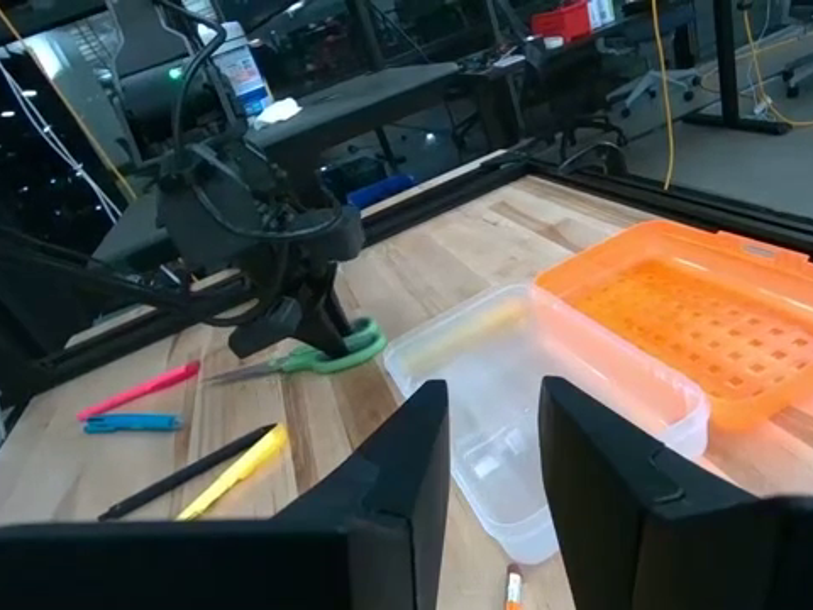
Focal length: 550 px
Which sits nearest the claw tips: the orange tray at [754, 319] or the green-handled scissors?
the orange tray
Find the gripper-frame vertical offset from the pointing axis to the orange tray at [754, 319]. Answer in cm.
down by 8.3 centimeters
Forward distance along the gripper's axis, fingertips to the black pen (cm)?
~24.0 centimeters
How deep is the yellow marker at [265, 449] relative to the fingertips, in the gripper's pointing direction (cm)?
~25.7 centimeters
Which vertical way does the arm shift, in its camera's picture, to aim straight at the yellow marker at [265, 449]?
down
